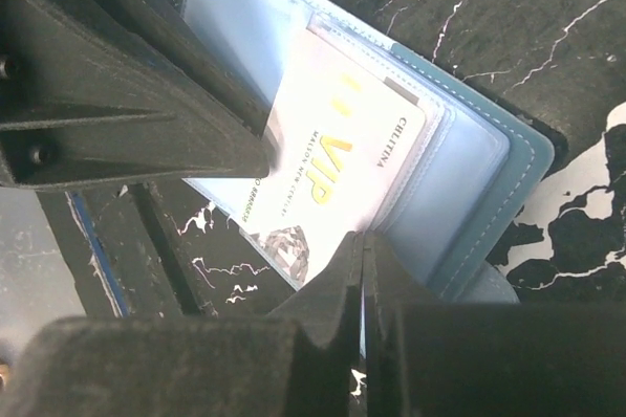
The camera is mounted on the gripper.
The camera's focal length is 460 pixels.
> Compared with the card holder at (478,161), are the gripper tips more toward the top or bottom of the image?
bottom
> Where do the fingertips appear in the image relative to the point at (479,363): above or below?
above
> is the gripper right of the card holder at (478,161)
no
